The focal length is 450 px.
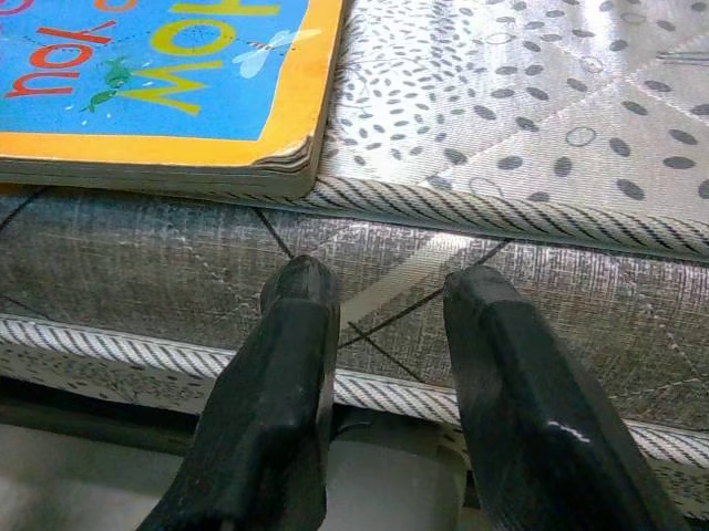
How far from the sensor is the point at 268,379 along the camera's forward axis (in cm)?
6.1

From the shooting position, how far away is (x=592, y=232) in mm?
119

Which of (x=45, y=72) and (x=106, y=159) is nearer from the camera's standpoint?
(x=106, y=159)

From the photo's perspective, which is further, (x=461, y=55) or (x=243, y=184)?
(x=461, y=55)

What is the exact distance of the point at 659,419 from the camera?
140 millimetres

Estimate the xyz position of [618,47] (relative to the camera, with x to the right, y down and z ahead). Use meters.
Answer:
(0.100, -0.081, 0.173)

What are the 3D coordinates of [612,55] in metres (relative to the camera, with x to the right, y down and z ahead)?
(0.096, -0.076, 0.170)

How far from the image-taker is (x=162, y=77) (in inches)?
6.16

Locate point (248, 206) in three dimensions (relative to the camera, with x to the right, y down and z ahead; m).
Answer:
(-0.032, -0.016, 0.135)

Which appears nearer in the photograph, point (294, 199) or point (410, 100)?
point (294, 199)

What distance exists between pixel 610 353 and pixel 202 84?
0.154m

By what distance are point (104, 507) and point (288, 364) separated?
20.51 inches

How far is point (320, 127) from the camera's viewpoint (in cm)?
14.5

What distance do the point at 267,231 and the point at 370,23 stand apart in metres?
0.109

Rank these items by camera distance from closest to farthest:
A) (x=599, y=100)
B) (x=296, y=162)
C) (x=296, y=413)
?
1. (x=296, y=413)
2. (x=296, y=162)
3. (x=599, y=100)

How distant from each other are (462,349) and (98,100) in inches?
5.49

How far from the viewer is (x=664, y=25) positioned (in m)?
0.180

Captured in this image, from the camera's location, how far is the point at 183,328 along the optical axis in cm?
15.4

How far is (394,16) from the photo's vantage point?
190 millimetres

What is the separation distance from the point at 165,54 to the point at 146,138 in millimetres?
49

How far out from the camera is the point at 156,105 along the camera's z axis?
5.77 inches

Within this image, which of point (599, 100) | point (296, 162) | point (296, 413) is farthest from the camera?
point (599, 100)

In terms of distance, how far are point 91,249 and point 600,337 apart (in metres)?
0.153
